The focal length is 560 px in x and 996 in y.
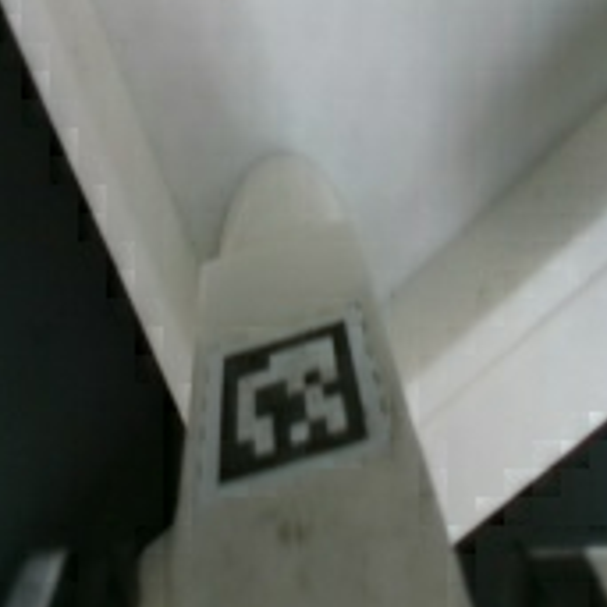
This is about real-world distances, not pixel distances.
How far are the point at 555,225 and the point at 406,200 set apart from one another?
3.4cm

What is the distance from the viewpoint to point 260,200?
128 millimetres

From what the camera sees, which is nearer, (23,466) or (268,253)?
(268,253)

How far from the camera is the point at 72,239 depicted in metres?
0.14

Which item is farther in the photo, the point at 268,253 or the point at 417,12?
the point at 417,12

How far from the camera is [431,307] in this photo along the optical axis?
0.14 meters

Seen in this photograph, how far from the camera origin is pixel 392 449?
70mm

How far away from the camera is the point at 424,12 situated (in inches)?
5.21

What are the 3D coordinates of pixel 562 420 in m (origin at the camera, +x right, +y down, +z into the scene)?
(0.058, 0.015, 0.129)

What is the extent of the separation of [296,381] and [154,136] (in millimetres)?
70

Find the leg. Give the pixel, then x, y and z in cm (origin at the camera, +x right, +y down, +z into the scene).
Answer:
[299,399], at (-0.1, 0.8, 7.9)

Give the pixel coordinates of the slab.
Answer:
(271, 44)

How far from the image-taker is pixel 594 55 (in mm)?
136

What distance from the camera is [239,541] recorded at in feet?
0.21

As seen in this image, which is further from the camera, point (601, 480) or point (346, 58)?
point (601, 480)

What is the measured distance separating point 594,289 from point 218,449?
0.287 ft

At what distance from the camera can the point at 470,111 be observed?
0.14 m

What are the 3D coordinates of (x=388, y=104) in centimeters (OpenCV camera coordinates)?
(2.1, -2.7, 13.7)

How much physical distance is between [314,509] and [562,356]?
81 mm
